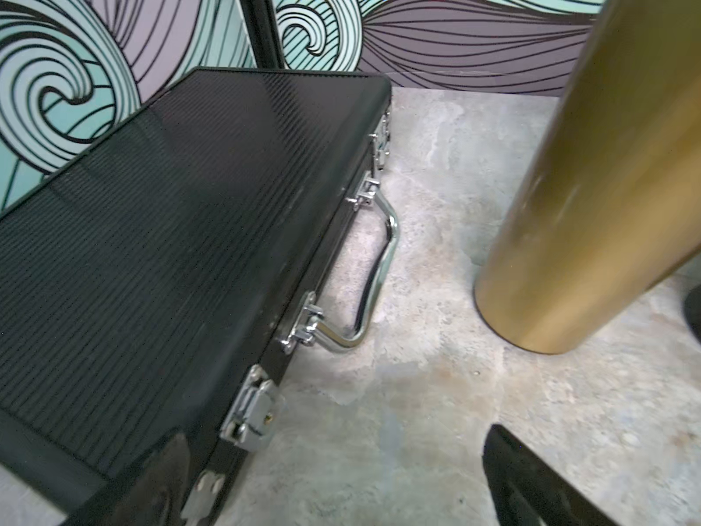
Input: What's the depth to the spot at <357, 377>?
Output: Close to 172 mm.
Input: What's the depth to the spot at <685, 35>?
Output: Close to 69 mm.
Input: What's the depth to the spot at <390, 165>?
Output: Close to 285 mm.
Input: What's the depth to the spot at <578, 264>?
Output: Close to 119 mm.
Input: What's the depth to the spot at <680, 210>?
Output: Close to 92 mm.
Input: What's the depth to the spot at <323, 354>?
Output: Close to 181 mm.
